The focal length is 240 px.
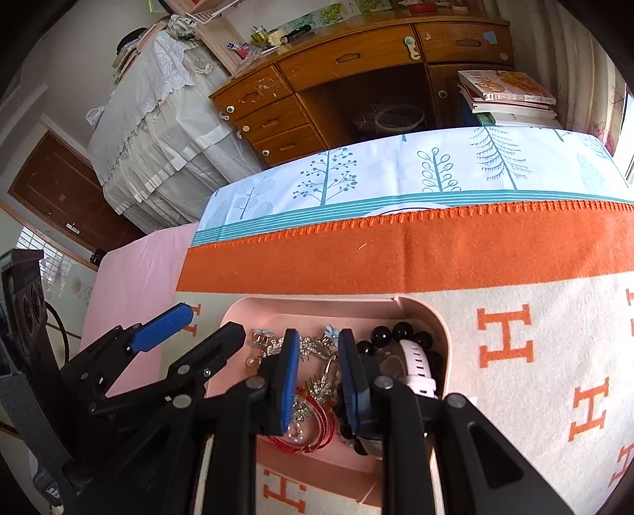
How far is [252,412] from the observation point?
0.068 m

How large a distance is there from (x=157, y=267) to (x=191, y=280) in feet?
1.583

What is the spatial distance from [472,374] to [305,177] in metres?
0.285

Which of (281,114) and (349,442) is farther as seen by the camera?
(281,114)

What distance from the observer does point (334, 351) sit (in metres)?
0.181

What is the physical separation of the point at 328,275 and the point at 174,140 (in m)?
1.158

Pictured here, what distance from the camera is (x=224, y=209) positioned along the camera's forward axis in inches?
14.11

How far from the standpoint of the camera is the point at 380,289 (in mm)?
193

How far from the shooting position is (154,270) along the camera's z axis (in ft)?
2.211

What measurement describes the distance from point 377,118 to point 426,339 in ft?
3.750

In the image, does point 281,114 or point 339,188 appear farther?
point 281,114

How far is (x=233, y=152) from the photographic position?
1.060m

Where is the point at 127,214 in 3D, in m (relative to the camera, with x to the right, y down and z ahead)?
(-1.716, -0.525, 1.645)

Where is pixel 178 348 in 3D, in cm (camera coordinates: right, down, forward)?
(-19.1, 10.4, 28.1)

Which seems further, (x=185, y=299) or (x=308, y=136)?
(x=308, y=136)

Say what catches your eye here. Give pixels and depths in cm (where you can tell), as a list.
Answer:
- white watch strap [416, 363]: 11.8 cm
- red bangle [312, 435]

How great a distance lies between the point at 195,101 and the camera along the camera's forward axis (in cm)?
80.7

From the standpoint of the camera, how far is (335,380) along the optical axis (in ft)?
0.551
